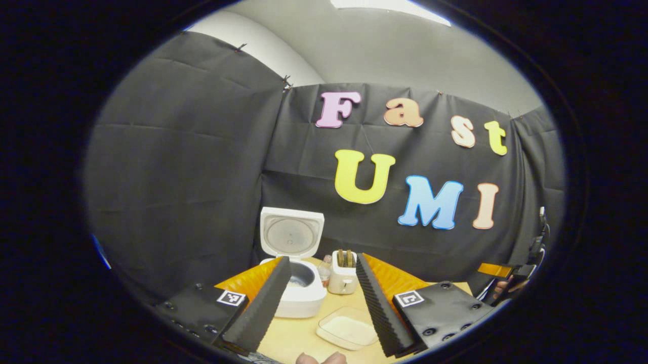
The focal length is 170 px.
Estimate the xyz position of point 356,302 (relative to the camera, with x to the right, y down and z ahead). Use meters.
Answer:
(0.148, 0.615, 0.544)

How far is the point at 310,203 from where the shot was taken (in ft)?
3.408

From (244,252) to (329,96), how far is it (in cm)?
148.7

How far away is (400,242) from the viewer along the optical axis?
0.831 metres

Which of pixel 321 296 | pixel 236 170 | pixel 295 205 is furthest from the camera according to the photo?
pixel 295 205

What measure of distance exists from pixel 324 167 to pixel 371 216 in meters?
0.445

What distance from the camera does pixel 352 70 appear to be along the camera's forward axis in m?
2.306

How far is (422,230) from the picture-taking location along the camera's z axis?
0.770 meters

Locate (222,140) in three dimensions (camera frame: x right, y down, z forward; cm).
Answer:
(-61.0, -30.0, 79.7)

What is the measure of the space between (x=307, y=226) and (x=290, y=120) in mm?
953

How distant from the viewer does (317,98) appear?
110.2 cm

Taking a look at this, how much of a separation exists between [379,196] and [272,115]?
1.050 meters

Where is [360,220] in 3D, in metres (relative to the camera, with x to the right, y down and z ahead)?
(0.217, 0.240, 0.930)

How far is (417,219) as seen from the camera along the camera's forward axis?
2.587ft

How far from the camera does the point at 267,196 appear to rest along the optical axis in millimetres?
1154

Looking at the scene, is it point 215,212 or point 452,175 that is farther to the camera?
point 215,212

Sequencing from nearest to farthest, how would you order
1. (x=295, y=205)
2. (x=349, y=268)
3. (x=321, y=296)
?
(x=321, y=296) → (x=349, y=268) → (x=295, y=205)

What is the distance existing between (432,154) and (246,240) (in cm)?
139.1

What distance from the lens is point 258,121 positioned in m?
1.028

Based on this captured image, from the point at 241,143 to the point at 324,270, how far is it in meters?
0.978

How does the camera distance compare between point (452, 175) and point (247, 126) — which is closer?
point (452, 175)

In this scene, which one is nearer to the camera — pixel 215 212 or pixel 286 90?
pixel 215 212

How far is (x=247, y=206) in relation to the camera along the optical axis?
1.052 metres
